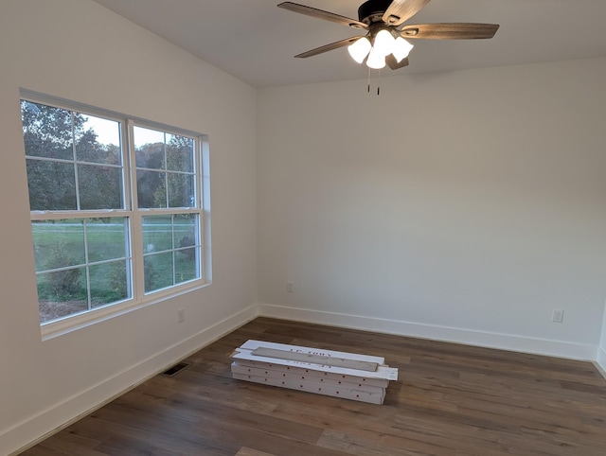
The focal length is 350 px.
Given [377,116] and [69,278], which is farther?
[377,116]

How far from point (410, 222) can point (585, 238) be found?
1.49m

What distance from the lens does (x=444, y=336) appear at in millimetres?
3539

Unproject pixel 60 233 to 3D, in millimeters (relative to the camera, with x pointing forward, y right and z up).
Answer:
(2176, -1513, -32)

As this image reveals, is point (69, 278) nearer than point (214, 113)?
Yes

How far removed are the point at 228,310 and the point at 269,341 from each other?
0.58 meters

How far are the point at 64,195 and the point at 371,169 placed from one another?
8.82 ft

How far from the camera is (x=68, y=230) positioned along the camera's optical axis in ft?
7.29

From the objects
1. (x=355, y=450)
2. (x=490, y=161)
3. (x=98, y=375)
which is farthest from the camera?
(x=490, y=161)

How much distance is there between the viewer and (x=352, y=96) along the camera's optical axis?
3.64m

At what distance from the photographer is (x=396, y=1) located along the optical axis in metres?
1.63

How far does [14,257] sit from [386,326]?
3.20 m

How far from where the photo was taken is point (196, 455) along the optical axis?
6.30 feet

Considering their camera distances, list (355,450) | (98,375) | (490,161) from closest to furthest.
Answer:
1. (355,450)
2. (98,375)
3. (490,161)

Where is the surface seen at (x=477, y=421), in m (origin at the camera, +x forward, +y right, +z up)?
(2.23, 1.12, -1.24)

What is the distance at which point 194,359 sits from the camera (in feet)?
10.0

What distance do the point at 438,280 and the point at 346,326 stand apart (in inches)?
43.9

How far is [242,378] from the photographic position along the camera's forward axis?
2715mm

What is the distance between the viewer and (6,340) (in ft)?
6.06

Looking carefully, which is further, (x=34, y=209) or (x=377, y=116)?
(x=377, y=116)

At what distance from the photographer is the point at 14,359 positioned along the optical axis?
1.89 meters

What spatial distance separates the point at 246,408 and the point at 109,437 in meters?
0.82

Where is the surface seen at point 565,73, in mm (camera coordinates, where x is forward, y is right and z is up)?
(3023, 2275, 1340)
